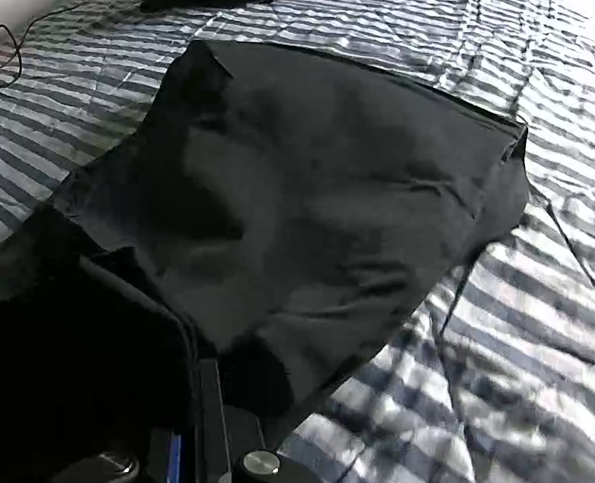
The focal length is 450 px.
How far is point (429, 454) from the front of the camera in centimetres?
16.7

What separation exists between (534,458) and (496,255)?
10.9 cm

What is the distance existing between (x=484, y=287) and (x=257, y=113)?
0.158 m

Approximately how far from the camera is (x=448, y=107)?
0.265m

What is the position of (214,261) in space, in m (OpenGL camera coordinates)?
(-0.037, -0.009, -0.198)

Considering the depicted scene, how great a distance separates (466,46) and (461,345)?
31.9cm

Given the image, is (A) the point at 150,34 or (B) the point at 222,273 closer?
(B) the point at 222,273

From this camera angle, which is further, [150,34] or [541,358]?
[150,34]

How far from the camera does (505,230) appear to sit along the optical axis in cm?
23.7

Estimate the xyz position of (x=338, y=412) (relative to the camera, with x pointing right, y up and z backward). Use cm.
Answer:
(2.0, -7.2, -18.3)

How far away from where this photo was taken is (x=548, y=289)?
21.5 centimetres

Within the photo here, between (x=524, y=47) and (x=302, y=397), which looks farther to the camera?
(x=524, y=47)

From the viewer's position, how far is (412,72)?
357 millimetres

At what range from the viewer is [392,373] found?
0.192 metres

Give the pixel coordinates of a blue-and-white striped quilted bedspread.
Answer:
(585, 263)

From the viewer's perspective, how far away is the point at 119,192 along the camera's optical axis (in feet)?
0.825

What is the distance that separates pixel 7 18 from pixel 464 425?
872 mm

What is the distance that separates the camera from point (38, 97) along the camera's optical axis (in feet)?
1.403
